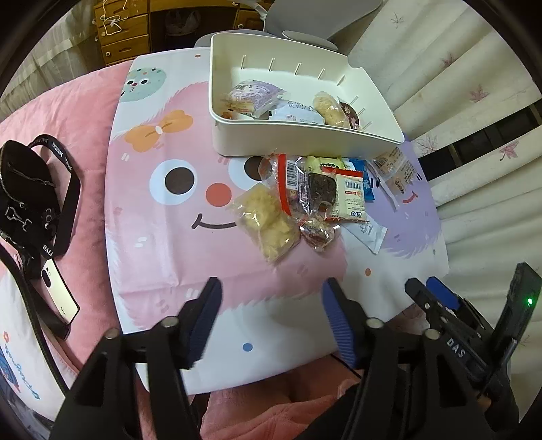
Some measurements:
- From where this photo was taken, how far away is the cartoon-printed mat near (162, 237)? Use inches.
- 9.1in
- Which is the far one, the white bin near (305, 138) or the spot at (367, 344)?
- The white bin near (305, 138)
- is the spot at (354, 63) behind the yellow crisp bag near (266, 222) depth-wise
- Yes
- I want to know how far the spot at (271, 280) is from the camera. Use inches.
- 10.0in
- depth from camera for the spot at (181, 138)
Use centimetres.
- 26.3cm
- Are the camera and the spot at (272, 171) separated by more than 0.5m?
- No
